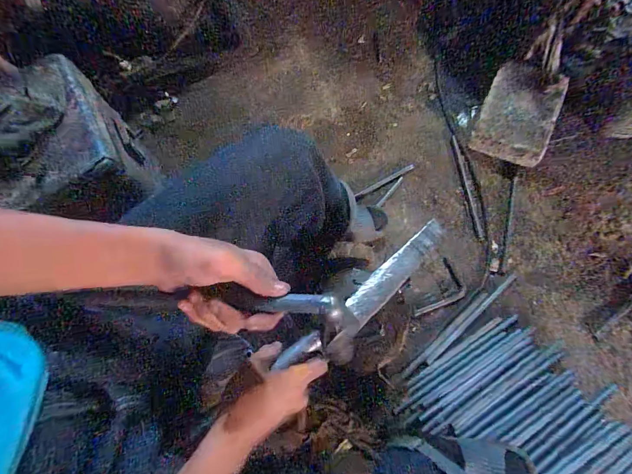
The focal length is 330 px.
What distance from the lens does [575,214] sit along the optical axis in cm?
94.2

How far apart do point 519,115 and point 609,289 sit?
1.730 ft

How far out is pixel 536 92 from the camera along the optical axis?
0.951 metres

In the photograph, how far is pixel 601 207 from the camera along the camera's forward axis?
0.943 metres

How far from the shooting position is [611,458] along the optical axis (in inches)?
26.63

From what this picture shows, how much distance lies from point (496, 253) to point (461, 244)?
95 millimetres

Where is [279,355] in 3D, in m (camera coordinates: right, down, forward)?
(-0.043, 0.140, 0.388)

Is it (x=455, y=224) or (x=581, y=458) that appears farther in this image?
(x=455, y=224)

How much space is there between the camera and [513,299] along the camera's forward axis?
841 mm

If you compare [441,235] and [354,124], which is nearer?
[441,235]

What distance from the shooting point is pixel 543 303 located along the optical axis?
33.07 inches

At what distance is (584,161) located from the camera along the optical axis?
3.181ft

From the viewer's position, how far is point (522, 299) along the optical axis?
84.3 centimetres

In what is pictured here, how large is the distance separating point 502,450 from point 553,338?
0.309 meters

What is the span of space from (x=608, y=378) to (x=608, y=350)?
0.069 m

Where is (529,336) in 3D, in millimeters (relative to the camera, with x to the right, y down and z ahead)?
(524, 243, 806)

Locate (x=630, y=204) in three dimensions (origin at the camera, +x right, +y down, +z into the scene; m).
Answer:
(0.891, -0.093, 0.931)

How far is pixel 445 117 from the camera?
1036 mm

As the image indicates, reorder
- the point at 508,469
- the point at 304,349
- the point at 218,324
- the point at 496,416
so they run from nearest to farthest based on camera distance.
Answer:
1. the point at 218,324
2. the point at 304,349
3. the point at 508,469
4. the point at 496,416

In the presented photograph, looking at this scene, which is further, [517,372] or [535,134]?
[535,134]

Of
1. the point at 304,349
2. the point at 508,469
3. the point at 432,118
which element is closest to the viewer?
the point at 304,349

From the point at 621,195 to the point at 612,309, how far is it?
33.9cm

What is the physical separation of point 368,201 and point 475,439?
2.008ft
